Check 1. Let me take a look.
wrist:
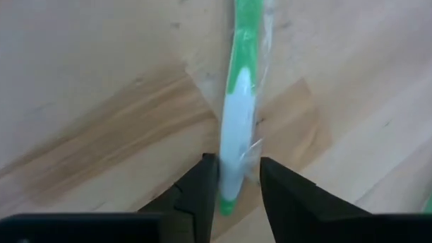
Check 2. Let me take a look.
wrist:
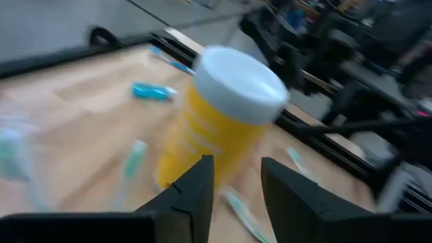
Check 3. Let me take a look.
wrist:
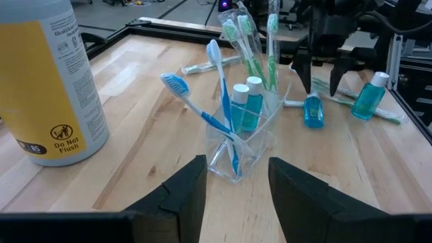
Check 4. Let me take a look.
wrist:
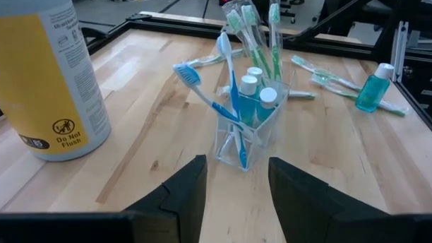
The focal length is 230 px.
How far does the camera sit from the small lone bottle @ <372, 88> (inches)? 16.4in.
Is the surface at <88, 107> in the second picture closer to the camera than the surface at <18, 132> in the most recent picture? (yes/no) No.
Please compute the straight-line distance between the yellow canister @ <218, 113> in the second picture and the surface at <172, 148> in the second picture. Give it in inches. 3.7in.
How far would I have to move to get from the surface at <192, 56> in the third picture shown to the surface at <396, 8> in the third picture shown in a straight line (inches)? 19.9in.
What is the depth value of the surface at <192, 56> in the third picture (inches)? 24.2in.
